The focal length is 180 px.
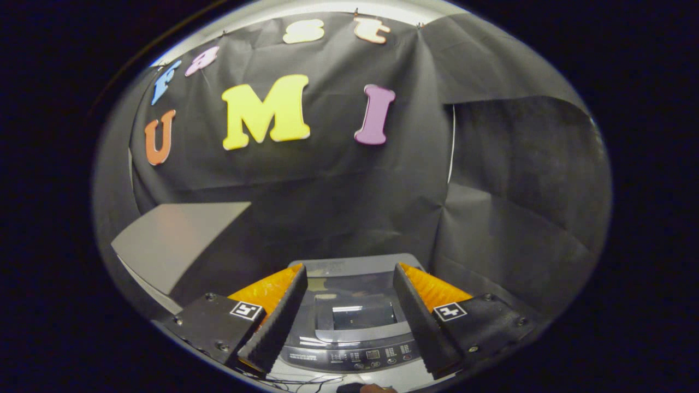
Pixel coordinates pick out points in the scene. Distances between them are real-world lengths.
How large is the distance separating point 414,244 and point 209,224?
2.734ft

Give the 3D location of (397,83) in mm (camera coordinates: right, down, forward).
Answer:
(183, -565, 578)

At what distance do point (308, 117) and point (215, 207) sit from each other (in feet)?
1.55

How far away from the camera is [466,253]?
584 mm

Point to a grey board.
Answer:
(175, 239)

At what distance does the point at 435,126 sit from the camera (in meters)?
0.63

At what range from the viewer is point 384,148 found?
0.71 m

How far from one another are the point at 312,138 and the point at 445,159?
1.838ft

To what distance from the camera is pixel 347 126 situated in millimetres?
625

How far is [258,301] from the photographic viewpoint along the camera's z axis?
0.08 meters

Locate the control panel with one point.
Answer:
[361, 356]

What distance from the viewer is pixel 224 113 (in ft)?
1.54

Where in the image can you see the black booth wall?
(339,208)

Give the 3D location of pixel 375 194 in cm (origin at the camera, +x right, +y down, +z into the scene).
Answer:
(9.7, -2.4, 79.1)

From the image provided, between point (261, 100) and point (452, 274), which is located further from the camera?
point (452, 274)

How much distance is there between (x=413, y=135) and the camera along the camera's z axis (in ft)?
2.19

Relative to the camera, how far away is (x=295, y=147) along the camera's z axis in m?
0.61

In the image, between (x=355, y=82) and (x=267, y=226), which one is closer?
(x=355, y=82)

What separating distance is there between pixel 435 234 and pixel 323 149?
0.66 metres

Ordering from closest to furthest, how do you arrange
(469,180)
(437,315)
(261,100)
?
(437,315) → (261,100) → (469,180)
